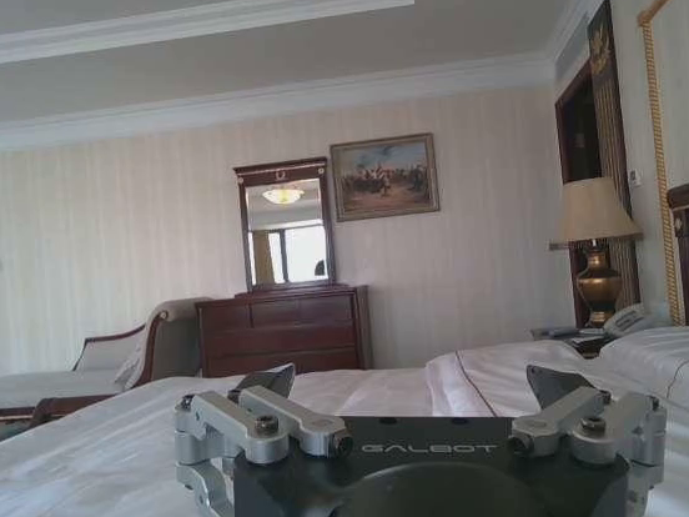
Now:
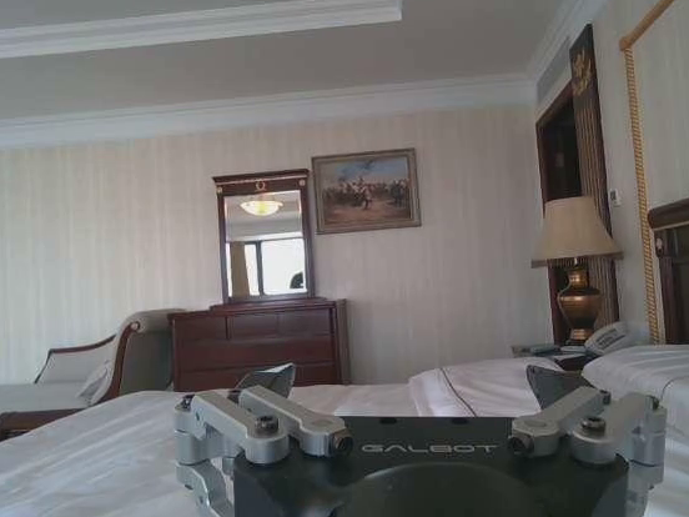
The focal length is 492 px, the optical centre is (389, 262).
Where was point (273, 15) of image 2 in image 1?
[287, 5]
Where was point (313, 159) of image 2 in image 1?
[332, 147]
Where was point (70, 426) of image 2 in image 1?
[104, 410]
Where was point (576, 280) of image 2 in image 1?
[595, 262]
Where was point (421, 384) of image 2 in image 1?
[436, 368]
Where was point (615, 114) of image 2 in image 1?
[634, 92]
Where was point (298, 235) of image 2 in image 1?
[320, 223]
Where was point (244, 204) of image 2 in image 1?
[265, 193]
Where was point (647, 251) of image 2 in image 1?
[667, 232]
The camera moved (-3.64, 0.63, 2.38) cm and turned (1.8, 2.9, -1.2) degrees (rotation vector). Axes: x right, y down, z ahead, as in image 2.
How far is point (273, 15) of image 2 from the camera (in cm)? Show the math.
Same point in image 1: (287, 5)
Lens distortion: small
With the camera's turn undone = (287, 5) rotated by (-1.8, -2.9, 1.2) degrees = (268, 19)
Parallax in x = 268 - 273 = -5 px, too small to triangulate
Depth by eye ~ 271.9 cm
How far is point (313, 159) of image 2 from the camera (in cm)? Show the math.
Same point in image 1: (332, 147)
Lens distortion: small
With the camera's turn undone = (332, 147) rotated by (-1.8, -2.9, 1.2) degrees = (309, 161)
Parallax in x = 309 - 313 = -4 px, too small to triangulate
Depth by eye ~ 362.7 cm
